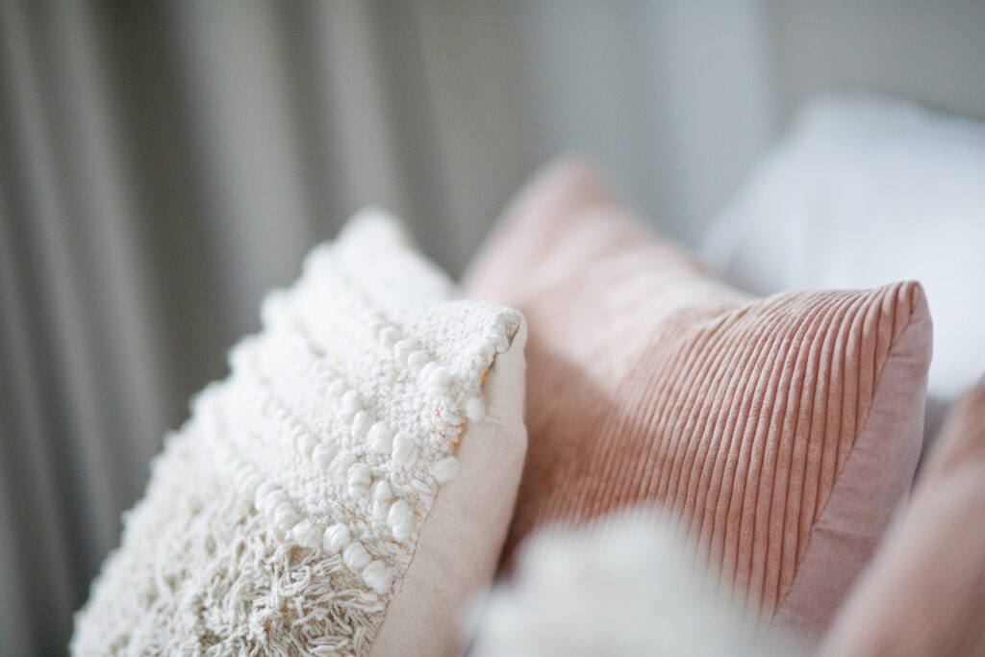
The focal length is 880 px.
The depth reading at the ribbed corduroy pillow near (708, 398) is 0.660 m.
